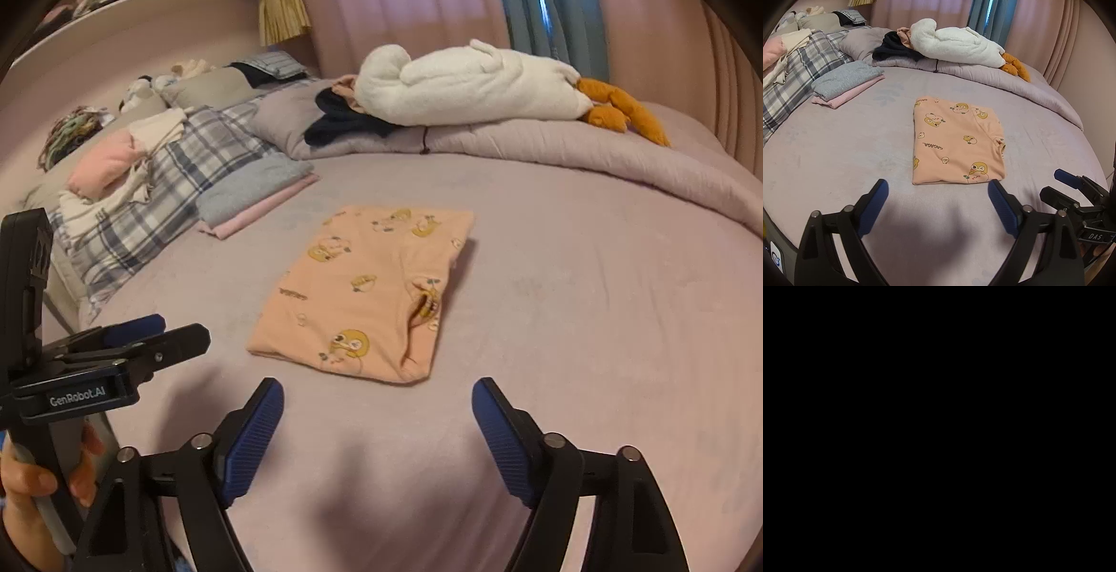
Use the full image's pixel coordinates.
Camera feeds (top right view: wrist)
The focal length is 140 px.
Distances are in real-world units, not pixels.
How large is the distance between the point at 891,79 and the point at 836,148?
0.343 meters

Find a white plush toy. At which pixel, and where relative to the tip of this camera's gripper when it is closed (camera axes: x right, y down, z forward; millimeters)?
[953, 46], offset (55, -421, 299)

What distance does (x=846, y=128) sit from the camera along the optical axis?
25.1 cm

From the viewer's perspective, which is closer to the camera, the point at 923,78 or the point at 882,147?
the point at 882,147

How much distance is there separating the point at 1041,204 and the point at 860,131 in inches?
15.88

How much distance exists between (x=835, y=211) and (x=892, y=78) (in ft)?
1.525

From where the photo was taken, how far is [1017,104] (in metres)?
0.473

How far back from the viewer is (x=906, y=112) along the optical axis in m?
0.316

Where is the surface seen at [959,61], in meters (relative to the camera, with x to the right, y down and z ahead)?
(0.087, -0.356, 0.500)

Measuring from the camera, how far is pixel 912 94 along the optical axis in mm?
381

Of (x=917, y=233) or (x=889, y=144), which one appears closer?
(x=917, y=233)

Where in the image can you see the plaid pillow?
(796, 88)

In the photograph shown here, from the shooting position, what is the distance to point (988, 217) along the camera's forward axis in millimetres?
174

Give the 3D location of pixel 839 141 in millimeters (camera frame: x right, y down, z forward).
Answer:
(-205, -5, 224)

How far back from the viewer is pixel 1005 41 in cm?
88.2

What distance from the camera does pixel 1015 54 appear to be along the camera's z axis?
958 mm

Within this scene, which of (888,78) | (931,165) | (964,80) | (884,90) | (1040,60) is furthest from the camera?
(1040,60)

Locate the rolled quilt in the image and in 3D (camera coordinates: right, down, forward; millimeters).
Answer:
[1006,81], at (302, -283, 511)

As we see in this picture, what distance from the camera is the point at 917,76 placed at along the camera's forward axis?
48.2 cm

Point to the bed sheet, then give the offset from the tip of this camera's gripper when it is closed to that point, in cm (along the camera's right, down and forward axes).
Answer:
[851,154], offset (-16.2, -1.6, 8.2)

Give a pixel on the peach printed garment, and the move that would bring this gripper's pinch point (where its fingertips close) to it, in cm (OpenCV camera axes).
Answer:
(957, 143), offset (3.2, -3.6, 10.4)

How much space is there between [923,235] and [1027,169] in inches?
9.68
